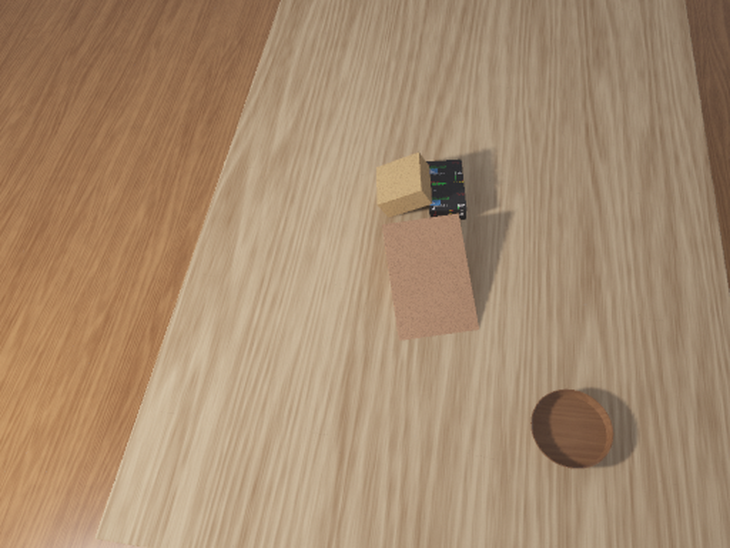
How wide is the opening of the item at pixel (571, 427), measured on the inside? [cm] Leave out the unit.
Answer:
12.0
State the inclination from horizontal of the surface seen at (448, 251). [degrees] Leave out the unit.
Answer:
16
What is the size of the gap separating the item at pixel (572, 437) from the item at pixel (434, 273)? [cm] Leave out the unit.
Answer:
15.6
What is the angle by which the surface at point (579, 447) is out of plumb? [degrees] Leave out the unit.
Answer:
90
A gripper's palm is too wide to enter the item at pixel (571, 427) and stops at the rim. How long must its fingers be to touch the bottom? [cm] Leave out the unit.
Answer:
1.6
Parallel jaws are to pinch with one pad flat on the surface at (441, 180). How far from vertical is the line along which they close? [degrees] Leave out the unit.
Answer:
0
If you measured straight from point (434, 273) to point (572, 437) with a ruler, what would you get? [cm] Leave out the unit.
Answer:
35.0
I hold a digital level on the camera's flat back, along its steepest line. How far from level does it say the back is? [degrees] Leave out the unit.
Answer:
30
